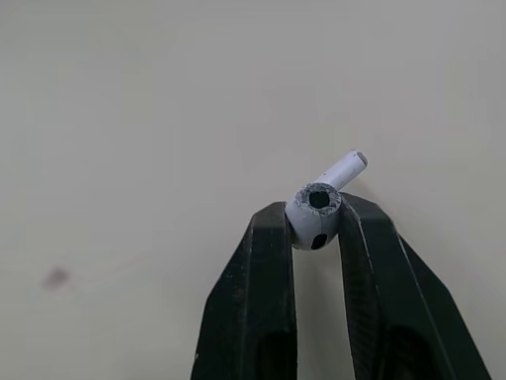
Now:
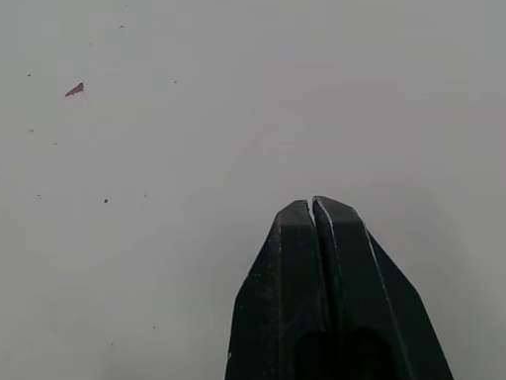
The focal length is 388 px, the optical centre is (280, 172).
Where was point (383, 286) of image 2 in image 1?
on the gripper
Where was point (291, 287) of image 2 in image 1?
on the gripper
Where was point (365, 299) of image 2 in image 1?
on the gripper
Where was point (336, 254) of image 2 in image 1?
on the gripper
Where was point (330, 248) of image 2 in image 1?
on the gripper
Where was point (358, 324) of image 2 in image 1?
on the gripper
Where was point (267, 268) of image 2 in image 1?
on the gripper
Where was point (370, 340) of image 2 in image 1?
on the gripper
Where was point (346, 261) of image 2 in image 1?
on the gripper
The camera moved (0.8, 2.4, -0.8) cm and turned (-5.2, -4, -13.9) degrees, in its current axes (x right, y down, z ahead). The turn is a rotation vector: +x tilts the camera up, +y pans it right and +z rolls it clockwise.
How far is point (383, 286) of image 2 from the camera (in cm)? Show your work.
Match in image 1: it moves with the camera, so can't triangulate
Depth ≈ 6.5 cm
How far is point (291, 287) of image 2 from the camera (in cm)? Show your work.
Match in image 1: it moves with the camera, so can't triangulate
Depth ≈ 6.4 cm
